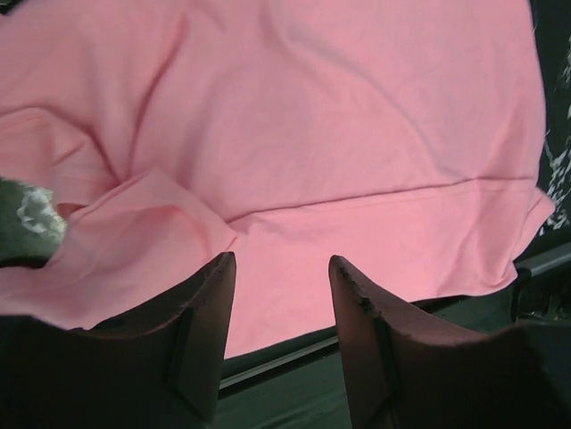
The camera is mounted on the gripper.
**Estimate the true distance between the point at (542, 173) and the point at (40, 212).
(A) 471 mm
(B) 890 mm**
(A)

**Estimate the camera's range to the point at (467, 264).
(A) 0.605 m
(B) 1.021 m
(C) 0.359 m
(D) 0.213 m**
(C)

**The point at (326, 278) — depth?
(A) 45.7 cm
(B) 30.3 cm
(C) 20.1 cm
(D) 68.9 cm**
(B)

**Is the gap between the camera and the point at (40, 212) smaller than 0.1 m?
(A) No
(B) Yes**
(A)

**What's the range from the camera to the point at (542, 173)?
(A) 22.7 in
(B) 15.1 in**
(B)

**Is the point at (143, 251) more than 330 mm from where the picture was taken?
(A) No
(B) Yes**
(A)

